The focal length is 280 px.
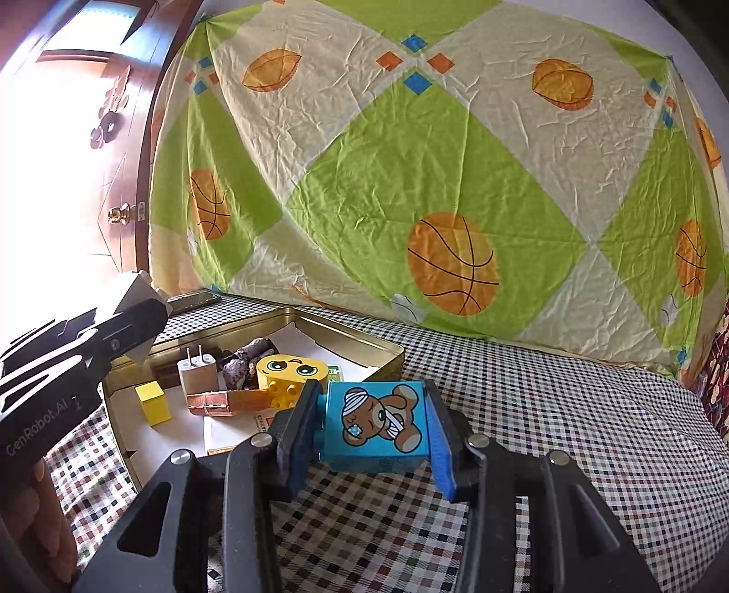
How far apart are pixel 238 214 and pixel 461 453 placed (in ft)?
1.875

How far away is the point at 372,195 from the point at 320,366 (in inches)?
12.05

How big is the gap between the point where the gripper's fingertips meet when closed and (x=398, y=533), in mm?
111

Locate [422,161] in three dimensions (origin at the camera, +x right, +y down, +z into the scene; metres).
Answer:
(0.085, -0.237, 0.383)

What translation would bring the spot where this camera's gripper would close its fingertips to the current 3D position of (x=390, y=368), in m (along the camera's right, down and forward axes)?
(0.021, 0.017, 0.143)

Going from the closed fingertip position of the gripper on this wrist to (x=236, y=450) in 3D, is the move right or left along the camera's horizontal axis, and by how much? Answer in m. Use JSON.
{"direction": "left", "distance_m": 0.040}

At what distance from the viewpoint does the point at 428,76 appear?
1.092ft

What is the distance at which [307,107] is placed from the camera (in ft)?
1.296

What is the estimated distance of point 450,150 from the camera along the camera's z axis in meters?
0.368

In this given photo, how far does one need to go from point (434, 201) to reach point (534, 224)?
0.538 ft

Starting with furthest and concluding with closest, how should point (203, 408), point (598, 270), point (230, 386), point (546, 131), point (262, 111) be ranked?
point (262, 111), point (598, 270), point (546, 131), point (230, 386), point (203, 408)

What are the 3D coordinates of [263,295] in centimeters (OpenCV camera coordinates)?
(-21.4, -3.7, 54.6)

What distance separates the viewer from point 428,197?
1.309 feet

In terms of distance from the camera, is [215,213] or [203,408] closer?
[203,408]

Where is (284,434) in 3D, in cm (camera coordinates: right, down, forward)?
(-2.6, 3.8, 8.0)

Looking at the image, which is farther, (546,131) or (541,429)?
(546,131)

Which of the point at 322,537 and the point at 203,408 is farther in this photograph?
the point at 203,408

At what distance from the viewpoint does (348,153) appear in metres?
0.407

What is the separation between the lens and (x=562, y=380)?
13.55 inches

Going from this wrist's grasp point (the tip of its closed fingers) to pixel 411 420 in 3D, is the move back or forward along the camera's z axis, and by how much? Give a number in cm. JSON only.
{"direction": "back", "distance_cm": 3.2}

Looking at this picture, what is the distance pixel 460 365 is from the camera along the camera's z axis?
38.0 cm

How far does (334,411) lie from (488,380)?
307mm

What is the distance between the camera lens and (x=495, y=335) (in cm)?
44.2

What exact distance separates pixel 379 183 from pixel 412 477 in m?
0.402

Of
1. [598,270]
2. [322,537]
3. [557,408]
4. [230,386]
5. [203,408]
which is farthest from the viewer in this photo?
[598,270]

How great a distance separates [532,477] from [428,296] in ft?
1.294

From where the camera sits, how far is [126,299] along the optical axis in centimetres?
9.9
